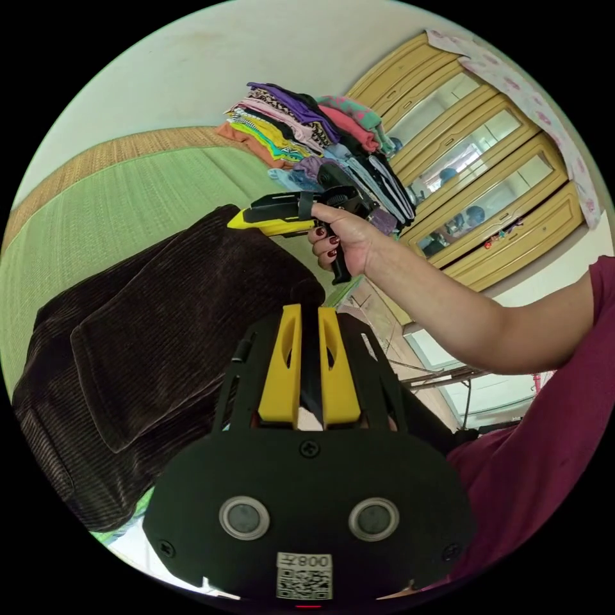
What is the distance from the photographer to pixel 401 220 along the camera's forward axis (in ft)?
3.061

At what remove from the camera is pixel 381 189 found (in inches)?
35.33

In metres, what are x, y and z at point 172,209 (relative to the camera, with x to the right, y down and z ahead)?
(-0.372, -0.285, 0.353)

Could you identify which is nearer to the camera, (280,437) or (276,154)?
(280,437)

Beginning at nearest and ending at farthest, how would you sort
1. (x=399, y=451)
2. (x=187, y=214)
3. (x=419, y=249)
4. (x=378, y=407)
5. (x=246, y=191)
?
(x=399, y=451)
(x=378, y=407)
(x=187, y=214)
(x=246, y=191)
(x=419, y=249)

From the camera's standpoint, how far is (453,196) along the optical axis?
1117mm

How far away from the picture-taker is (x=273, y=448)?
0.154 ft

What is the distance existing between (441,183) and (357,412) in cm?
206.3

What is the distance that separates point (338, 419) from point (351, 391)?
0.014 meters

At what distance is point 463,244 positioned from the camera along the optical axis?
49.21 inches

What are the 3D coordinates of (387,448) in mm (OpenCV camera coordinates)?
(25, 43, 46)

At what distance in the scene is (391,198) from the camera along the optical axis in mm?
899

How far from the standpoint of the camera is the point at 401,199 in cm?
87.0

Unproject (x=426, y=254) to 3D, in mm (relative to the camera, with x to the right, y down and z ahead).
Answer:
(1201, -624, 1577)

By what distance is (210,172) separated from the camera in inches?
19.04

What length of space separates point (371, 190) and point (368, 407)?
1.246 metres

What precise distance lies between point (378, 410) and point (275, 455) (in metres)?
0.043

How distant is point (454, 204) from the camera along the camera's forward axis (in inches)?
45.07

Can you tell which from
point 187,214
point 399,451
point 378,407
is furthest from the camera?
point 187,214

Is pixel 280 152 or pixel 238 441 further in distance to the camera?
pixel 280 152

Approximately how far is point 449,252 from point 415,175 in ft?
2.591

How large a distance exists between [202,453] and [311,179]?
2.646 ft

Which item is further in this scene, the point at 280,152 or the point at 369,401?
the point at 280,152
